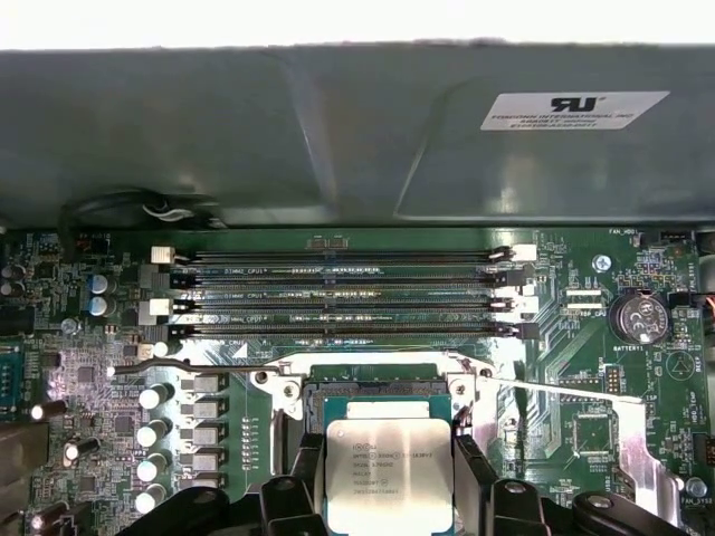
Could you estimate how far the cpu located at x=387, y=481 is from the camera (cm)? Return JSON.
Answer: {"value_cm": 14.6}
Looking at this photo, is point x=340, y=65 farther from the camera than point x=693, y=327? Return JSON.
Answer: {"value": false}
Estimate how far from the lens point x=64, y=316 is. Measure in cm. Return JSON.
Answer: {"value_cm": 18.8}
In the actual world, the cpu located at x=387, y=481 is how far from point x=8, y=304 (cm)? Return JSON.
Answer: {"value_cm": 17.1}
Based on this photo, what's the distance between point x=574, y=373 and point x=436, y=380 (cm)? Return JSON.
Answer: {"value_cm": 6.0}
